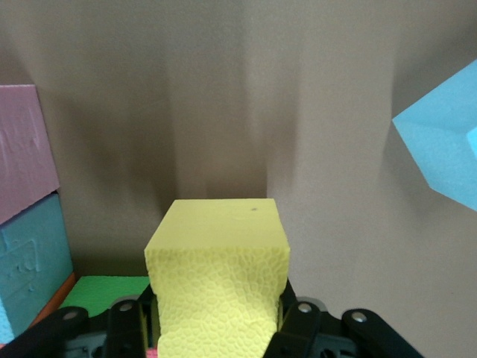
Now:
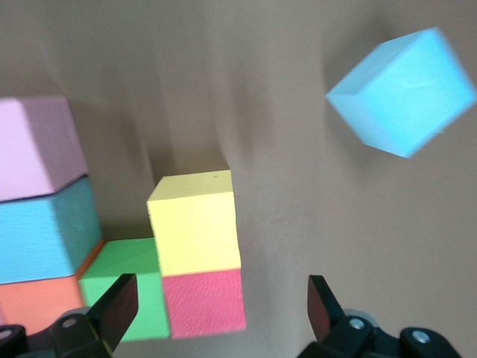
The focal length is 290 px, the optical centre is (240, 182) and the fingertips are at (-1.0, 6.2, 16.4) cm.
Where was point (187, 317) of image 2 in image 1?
out of view
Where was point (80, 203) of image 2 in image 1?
[40, 234]
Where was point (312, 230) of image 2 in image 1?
[344, 286]
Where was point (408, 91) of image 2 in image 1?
out of view
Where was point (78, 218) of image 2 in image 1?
[36, 255]
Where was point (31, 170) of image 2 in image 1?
out of view
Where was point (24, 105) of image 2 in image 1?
out of view
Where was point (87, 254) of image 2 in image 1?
[46, 301]
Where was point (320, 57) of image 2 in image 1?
[393, 65]
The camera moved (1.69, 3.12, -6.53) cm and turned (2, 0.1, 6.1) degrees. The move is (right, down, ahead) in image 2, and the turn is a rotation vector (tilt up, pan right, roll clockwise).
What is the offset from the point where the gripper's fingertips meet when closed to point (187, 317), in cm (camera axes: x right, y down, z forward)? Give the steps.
Same point in image 1: out of view, so can't triangulate
Depth ≈ 22.0 cm
Right of the camera = (x - centre x) × depth / focal length = (187 - 240) × 22.0 / 290 = -4.0 cm
Down from the camera = (y - centre y) × depth / focal length = (317 - 182) × 22.0 / 290 = 10.2 cm
From the fingertips = (right, down, depth) - fingertips = (-4.0, 10.2, 22.0) - (-1.0, 6.2, 16.4) = (-3.0, 4.0, 5.6) cm
Between the fingers? no
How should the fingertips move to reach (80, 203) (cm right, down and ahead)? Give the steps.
Same point in image 1: (40, 234)
Lens distortion: small
Without the rotation = (40, 234) rotated by (-2, -0.1, -6.1) degrees = (45, 266)
Disparity in y = 266 - 203 = 63 px
Pixels from centre = 266 - 182 = 84 px
Depth = (focal length × move down - pixels from centre × move ahead) / disparity = (290 × 3.12 - 84 × (-6.53)) / 63 = (904.8 - (-548.52)) / 63 = 1453.32 / 63 = 23.1 cm
Right of the camera ≈ -13.0 cm
Down from the camera ≈ 1.8 cm
From the fingertips = (right, down, depth) - fingertips = (-13.0, 1.8, 23.1) - (-1.0, 6.2, 16.4) = (-12.0, -4.4, 6.7) cm
Between the fingers? no
